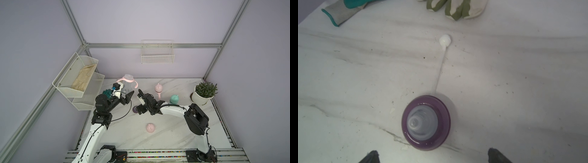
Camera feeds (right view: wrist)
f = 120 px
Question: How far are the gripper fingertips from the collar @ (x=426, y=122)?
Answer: 5.1 cm.

